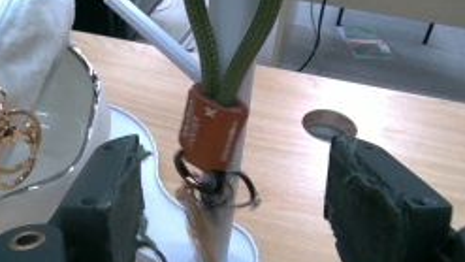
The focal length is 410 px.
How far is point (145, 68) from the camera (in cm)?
43.6
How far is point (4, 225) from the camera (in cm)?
21.3
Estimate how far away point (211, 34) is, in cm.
15.4
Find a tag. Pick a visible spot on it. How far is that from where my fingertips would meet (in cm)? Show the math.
Where the fingertips would meet: pixel (234, 168), depth ≈ 11.2 cm
Tag: pixel (213, 123), depth ≈ 16.7 cm
Forward = object depth - fingertip depth = 16.7 - 11.2 = 5.5 cm
Right of the fingertips ≈ -0.4 cm
Down from the fingertips ≈ -1.5 cm
Distance = √(forward² + right² + down²) = √(5.5² + (-0.4)² + (-1.5)²) = 5.7 cm
